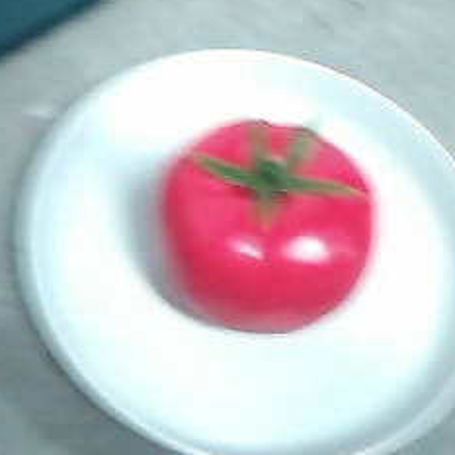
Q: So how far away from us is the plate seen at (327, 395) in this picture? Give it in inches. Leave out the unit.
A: 13.1
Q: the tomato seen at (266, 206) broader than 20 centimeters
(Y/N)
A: N.
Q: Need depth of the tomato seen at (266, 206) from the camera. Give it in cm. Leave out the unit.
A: 29.9
